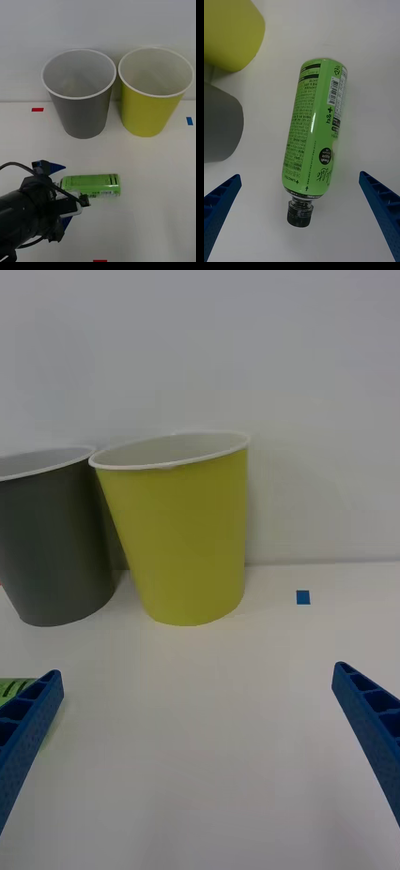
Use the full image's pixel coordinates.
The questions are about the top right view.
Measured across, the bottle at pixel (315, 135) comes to 59 millimetres.
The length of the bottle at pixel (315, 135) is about 204 millimetres.
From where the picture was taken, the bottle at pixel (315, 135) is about 181 millimetres away.
